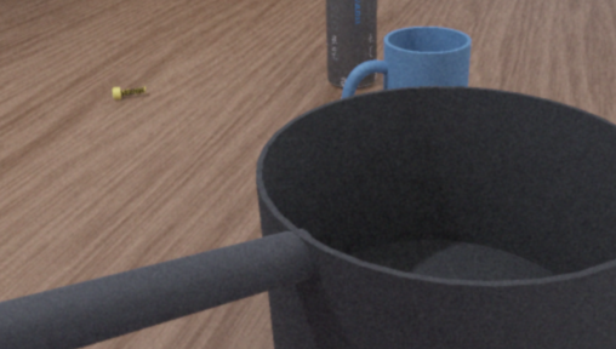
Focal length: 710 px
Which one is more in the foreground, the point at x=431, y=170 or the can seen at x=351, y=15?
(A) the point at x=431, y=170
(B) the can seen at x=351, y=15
(A)
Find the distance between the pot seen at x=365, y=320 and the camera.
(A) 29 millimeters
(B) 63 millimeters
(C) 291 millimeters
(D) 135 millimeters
(C)
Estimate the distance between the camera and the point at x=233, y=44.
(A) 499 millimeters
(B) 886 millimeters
(B)
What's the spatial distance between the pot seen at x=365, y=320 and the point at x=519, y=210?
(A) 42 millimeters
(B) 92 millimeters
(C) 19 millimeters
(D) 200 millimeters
(D)
